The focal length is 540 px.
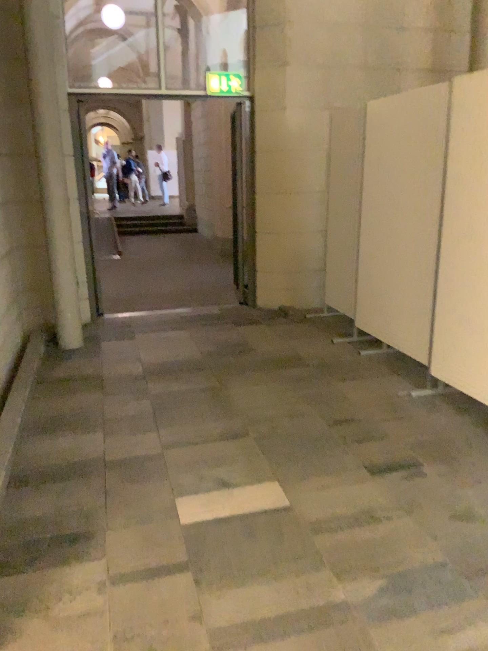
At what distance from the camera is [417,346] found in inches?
150

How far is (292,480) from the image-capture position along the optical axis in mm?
2621

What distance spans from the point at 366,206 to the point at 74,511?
3.13 metres

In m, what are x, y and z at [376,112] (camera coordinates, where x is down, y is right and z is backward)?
(-1.54, 1.00, -4.05)

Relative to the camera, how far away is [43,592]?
1.95 metres

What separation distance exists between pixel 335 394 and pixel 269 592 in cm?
184

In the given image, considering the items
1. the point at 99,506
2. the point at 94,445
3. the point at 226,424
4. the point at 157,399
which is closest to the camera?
the point at 99,506

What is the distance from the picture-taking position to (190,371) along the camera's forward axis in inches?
160

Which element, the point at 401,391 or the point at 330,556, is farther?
the point at 401,391

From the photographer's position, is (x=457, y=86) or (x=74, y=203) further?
(x=74, y=203)

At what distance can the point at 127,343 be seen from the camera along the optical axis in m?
4.75

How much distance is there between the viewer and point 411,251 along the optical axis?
3750 millimetres

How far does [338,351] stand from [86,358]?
6.73ft

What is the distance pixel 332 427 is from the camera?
316 cm

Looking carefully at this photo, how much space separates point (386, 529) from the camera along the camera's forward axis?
2.25 metres

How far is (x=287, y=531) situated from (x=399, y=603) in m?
0.52

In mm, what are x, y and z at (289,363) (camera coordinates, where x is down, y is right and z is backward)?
(350, 362, -4191)

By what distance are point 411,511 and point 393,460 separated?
44 cm

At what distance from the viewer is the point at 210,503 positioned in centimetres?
245

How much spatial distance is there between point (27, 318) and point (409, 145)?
3.39 meters

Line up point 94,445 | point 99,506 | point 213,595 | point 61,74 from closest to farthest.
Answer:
point 213,595 < point 99,506 < point 94,445 < point 61,74

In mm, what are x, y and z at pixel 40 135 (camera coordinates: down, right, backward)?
(-1529, -1686, -4520)

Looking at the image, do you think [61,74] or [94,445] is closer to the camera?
[94,445]
